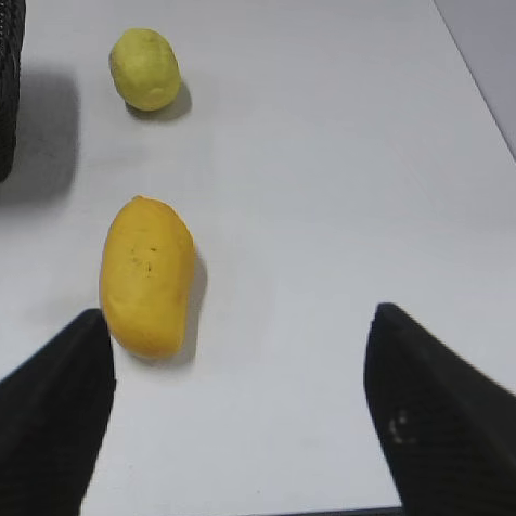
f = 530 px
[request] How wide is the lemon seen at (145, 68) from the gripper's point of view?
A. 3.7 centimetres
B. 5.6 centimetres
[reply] B. 5.6 centimetres
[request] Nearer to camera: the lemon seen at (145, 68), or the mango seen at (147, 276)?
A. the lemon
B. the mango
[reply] B. the mango
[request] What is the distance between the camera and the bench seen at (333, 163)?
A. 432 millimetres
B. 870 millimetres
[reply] A. 432 millimetres
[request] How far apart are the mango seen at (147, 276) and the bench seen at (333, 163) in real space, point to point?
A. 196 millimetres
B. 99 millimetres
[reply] A. 196 millimetres
